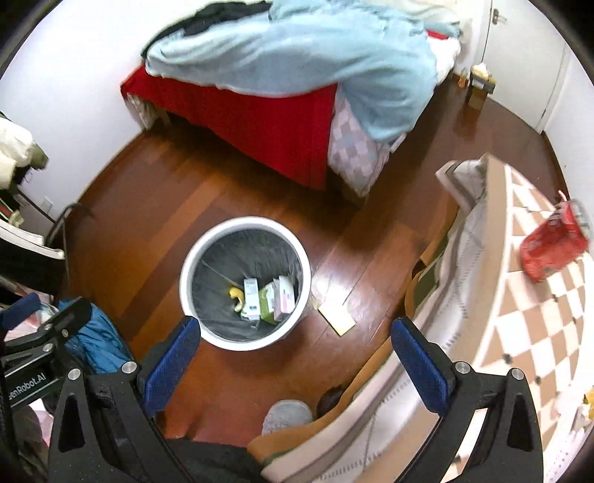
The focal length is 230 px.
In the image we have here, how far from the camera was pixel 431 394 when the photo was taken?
0.061 meters

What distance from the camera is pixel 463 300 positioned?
7.58 inches

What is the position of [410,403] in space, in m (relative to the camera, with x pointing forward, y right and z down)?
(0.158, 0.105, 0.138)

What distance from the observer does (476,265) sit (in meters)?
0.204

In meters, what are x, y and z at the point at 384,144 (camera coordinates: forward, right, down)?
(0.413, 0.183, -0.222)

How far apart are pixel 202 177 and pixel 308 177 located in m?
0.526

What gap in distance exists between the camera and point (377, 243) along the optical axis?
0.695 m

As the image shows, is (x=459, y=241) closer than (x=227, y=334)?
Yes

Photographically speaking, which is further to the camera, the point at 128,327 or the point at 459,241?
the point at 128,327

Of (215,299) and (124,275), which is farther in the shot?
(124,275)

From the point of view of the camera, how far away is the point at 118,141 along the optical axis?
3.451 feet

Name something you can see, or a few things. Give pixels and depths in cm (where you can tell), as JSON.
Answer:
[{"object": "white round plastic bin", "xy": [245, 282], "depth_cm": 59.3}, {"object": "crumpled red soft-drink can", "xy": [553, 247]}, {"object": "checked table", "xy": [519, 308]}]

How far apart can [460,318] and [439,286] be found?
130mm

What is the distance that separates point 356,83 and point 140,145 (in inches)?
57.87

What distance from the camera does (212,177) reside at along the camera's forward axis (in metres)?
0.901

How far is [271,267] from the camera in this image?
1.839 ft

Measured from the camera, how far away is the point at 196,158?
98.1 cm

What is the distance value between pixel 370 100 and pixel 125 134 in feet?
5.106
